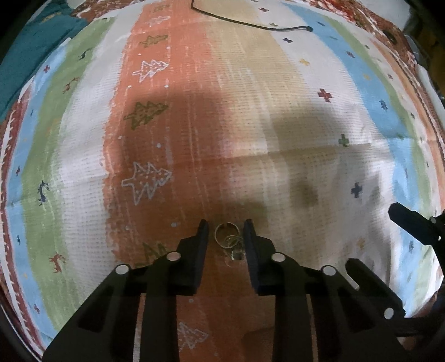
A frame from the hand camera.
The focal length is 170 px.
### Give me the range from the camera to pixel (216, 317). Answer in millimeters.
107 millimeters

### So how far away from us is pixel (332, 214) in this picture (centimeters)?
13.2 centimeters

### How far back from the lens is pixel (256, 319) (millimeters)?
110 millimeters

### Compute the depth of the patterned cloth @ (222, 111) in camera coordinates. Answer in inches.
5.6 inches

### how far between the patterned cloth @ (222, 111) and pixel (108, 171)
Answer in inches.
4.5 inches

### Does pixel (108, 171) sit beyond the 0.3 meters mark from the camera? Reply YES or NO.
NO

